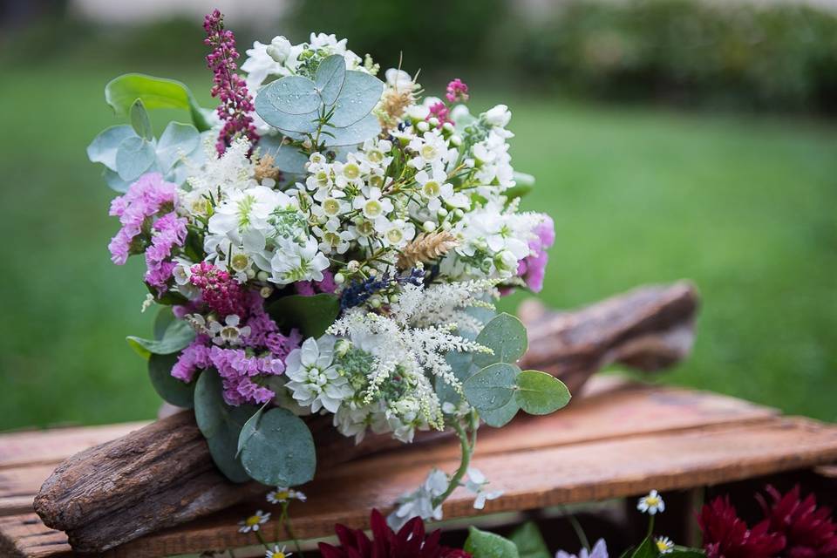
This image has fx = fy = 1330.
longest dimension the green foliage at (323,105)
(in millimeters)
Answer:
around 68 mm
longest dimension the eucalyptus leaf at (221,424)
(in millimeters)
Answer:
around 66 mm
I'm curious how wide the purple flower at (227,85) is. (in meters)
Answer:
around 0.019 m
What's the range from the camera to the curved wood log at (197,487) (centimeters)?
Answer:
around 75.9 cm
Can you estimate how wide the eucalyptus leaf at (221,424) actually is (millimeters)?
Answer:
around 34 mm
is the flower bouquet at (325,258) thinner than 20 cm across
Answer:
no
